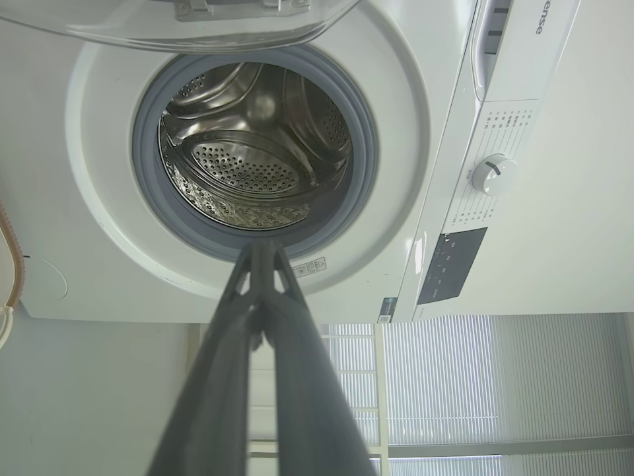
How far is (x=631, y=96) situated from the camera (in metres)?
0.465

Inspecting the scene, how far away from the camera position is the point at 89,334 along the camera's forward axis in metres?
0.812

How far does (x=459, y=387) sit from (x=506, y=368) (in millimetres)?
237

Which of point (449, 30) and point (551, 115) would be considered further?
point (551, 115)

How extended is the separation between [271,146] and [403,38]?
0.223m

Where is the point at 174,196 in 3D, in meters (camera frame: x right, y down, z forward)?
(-0.225, -0.066, 0.486)

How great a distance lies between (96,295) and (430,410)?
165.9 cm

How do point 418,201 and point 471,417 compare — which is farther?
point 471,417

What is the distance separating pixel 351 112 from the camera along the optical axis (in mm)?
428

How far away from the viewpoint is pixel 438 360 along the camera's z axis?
1.756 meters

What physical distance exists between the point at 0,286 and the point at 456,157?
66.4cm

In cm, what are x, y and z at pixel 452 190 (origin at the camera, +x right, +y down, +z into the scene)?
(19.5, -7.0, 49.8)

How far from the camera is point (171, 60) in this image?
1.220ft

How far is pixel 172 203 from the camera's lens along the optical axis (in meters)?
0.482

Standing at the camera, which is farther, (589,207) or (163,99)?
(589,207)

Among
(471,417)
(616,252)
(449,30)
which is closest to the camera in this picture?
(449,30)

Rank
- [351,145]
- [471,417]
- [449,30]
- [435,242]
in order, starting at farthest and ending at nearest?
[471,417]
[435,242]
[351,145]
[449,30]

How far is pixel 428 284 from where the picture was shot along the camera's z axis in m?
0.606

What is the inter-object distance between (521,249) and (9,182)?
82.9 cm

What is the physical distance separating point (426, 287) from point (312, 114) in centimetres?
36.4

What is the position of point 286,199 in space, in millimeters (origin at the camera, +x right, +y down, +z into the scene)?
(-51, -61, 514)

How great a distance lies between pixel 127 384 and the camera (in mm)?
1020

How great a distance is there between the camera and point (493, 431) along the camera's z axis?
165.4 cm
